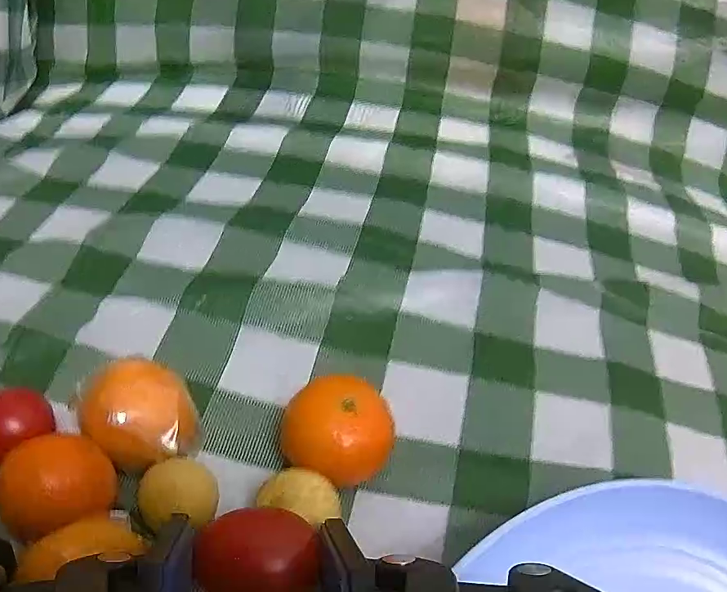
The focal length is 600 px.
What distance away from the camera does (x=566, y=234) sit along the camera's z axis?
32.7cm

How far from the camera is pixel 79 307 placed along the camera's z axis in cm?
23.8

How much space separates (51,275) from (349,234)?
142 mm

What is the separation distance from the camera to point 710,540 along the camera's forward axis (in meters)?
0.175

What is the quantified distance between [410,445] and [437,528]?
0.110 feet

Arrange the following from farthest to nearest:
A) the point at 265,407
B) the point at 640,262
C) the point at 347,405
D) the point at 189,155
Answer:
the point at 189,155
the point at 640,262
the point at 265,407
the point at 347,405

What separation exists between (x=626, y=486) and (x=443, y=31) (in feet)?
1.062

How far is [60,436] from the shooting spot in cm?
16.2

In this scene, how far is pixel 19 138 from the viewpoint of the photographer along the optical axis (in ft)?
1.166

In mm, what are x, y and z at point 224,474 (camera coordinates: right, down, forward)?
(-46, 60, 195)

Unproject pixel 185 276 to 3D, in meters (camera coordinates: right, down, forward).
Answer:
(-0.077, -0.009, 0.260)

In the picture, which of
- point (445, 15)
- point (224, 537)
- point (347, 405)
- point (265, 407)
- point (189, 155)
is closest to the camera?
point (224, 537)

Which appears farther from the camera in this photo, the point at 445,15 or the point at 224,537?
the point at 445,15

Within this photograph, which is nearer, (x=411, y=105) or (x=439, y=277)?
(x=439, y=277)

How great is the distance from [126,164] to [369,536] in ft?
0.831

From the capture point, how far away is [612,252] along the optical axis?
1.055ft

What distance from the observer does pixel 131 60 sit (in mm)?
420

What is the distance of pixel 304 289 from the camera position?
262 mm

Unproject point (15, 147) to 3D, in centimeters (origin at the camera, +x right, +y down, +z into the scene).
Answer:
(-22.0, -10.5, 34.3)

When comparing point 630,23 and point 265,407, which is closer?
point 265,407

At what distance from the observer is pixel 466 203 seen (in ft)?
1.097

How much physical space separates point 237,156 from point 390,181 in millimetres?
89

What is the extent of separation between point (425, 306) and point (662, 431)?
0.115 meters
